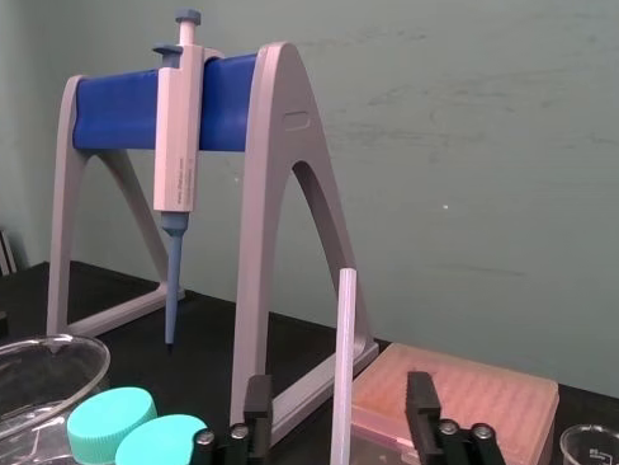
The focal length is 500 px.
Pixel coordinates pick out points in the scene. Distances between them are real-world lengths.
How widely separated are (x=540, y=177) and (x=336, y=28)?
1.145 ft

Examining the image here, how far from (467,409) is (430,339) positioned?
485mm

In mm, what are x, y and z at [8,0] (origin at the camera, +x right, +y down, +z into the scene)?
(-735, -566, 1193)

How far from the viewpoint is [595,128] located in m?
0.565

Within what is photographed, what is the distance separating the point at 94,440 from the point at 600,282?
0.606 m

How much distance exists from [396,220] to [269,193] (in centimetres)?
44.8

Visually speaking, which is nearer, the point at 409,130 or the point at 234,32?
the point at 409,130

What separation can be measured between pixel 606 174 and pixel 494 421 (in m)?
0.410

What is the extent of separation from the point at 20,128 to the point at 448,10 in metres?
1.192

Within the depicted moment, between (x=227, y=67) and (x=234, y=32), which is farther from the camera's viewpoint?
(x=234, y=32)

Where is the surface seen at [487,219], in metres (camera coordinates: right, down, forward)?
(0.238, -0.018, 0.667)

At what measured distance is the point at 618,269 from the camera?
0.594 metres

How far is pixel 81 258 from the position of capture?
4.363 feet

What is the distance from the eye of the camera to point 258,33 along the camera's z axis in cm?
79.3

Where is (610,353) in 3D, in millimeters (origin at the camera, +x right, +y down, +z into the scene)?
(378, 152, 626)

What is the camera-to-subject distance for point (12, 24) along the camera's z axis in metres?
1.213

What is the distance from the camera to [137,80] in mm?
430

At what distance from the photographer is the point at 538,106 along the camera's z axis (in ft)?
1.941

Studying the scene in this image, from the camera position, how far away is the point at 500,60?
601 millimetres

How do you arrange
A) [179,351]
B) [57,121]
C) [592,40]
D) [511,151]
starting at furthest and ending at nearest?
1. [57,121]
2. [511,151]
3. [592,40]
4. [179,351]

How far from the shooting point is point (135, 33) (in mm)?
962

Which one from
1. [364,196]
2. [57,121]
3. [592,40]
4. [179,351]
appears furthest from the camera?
[57,121]

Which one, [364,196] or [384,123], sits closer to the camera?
[384,123]
